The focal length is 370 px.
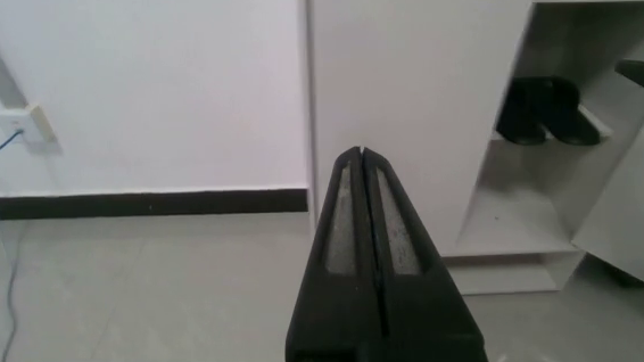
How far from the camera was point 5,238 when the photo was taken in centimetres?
78.2

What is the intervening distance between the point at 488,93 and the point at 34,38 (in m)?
0.68

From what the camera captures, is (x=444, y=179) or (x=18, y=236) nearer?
(x=444, y=179)

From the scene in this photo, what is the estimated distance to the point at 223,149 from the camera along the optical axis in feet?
2.37

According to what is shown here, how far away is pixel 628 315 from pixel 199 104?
0.87 meters

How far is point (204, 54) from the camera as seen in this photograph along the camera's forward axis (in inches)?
24.10

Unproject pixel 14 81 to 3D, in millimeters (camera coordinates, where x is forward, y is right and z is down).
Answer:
(630, -519, -168)

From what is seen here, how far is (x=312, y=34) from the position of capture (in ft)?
1.18

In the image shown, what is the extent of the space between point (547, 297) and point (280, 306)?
19.74 inches

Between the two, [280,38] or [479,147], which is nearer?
[479,147]

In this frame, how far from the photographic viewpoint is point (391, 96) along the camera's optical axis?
406 mm

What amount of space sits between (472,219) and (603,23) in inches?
13.82

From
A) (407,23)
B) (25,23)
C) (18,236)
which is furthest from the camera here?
(18,236)

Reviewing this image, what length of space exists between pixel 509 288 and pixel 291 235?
0.43m

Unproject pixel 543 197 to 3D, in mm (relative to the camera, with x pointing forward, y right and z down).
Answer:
(673, 408, 30)

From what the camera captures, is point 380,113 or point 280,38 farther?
point 280,38

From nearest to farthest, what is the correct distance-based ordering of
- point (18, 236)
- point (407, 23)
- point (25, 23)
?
1. point (407, 23)
2. point (25, 23)
3. point (18, 236)

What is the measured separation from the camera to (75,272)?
2.367ft

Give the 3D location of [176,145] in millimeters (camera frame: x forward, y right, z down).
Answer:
(714, -277, -69)

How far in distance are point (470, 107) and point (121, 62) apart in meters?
0.55

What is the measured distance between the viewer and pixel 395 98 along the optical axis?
1.337 ft

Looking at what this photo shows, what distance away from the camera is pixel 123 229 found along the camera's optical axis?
79.5 cm

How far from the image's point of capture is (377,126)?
1.412 ft
